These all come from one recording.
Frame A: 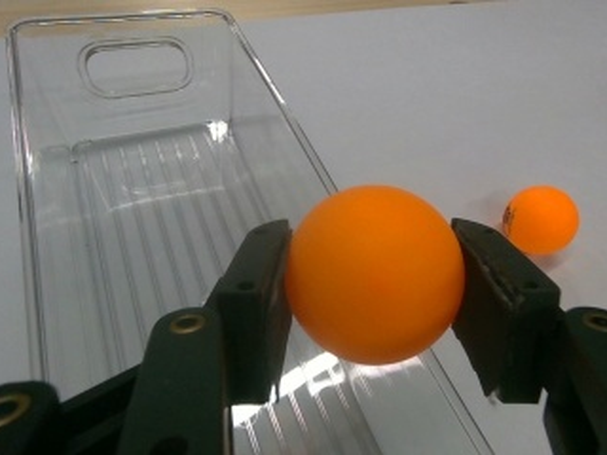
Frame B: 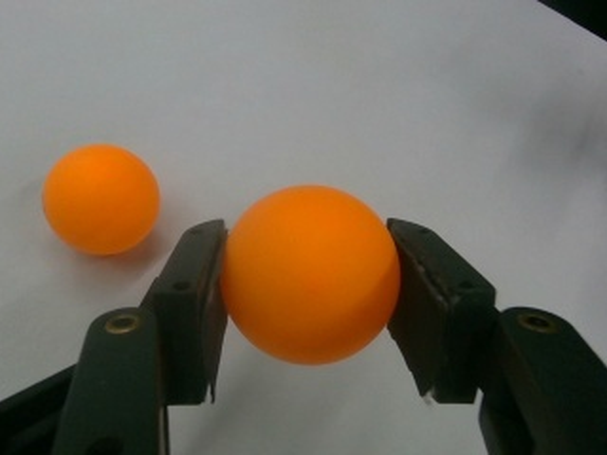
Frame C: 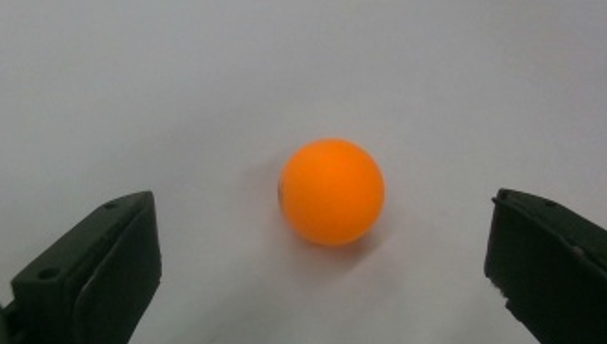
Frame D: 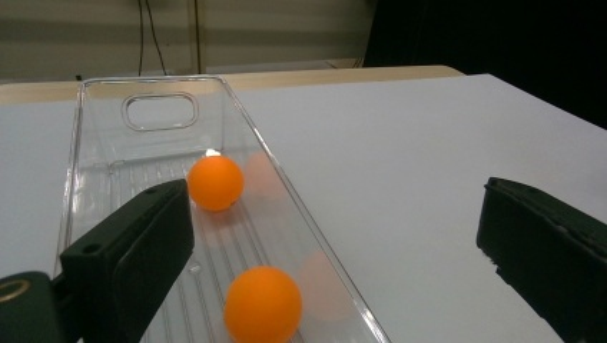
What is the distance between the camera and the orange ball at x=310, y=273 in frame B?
2.8 inches
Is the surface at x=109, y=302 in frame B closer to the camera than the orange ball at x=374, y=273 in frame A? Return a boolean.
False
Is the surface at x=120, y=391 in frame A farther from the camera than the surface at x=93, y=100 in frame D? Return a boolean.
False
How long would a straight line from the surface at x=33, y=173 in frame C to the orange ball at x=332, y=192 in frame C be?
5.0 inches
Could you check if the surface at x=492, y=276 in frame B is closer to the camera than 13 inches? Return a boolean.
True
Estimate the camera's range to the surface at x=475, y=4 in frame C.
11.4 inches
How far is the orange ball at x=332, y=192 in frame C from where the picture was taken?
5.4 inches
